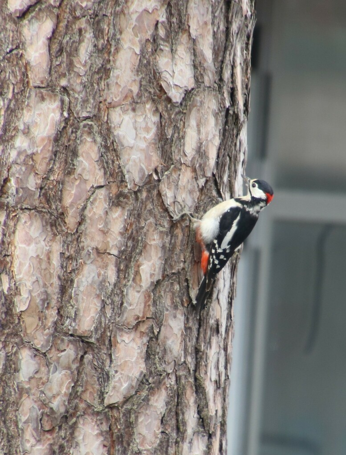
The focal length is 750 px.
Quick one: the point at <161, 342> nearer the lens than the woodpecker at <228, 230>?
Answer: Yes
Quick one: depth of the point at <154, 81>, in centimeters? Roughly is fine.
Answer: 93 cm
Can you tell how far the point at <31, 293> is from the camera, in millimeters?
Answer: 912 mm
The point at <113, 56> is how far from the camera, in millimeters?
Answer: 908 mm
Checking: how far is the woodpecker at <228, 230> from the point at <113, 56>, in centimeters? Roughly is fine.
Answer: 39 cm
